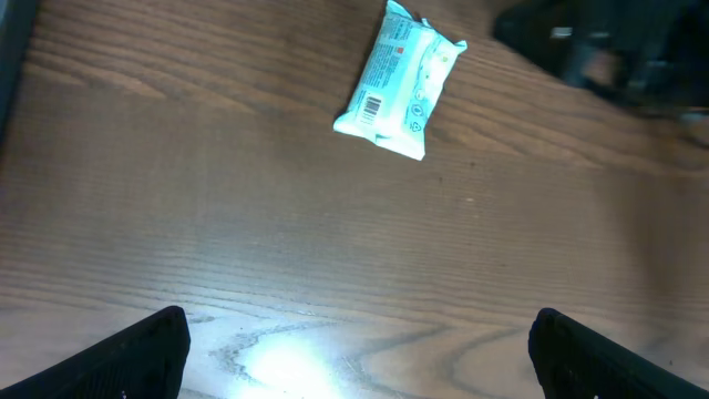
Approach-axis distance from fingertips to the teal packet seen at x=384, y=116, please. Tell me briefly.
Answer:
Something like 0.24m.
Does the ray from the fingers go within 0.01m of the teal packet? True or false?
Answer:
False.
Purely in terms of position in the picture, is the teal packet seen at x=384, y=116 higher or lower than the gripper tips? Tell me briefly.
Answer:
In the picture, the teal packet seen at x=384, y=116 appears higher than the gripper tips.
